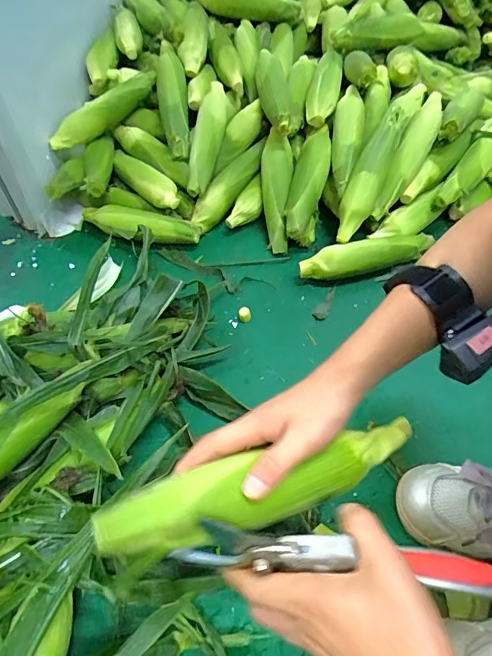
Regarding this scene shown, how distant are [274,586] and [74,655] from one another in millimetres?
279

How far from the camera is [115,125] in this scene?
32.72 inches

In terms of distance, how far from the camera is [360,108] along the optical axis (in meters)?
0.79

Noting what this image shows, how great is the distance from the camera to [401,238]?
0.74 m

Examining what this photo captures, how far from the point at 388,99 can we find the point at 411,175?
0.607ft

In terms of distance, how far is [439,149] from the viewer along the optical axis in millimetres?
752

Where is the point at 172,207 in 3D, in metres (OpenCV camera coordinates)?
(-0.135, -0.221, 0.777)

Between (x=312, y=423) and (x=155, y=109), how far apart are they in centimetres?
77.6

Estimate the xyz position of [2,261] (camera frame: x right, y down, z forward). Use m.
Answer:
(-0.444, -0.120, 0.773)

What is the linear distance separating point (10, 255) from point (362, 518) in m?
0.77

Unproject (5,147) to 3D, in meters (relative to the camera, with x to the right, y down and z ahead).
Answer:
(-0.437, -0.328, 0.772)

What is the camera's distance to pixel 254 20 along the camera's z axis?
3.163 ft

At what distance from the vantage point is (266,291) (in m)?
0.71

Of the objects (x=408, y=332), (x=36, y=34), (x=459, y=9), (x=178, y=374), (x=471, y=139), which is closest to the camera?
(x=408, y=332)

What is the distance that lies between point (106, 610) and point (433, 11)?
144.6 cm

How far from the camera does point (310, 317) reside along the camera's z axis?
2.239 ft

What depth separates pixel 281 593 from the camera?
0.26 meters

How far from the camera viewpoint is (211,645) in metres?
0.40

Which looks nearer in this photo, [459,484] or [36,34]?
[459,484]

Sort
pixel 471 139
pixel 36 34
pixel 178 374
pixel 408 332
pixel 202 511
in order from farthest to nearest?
pixel 471 139, pixel 36 34, pixel 178 374, pixel 408 332, pixel 202 511

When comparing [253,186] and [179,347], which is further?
[253,186]

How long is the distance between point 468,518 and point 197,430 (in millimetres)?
328

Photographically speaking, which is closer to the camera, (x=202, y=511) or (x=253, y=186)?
(x=202, y=511)
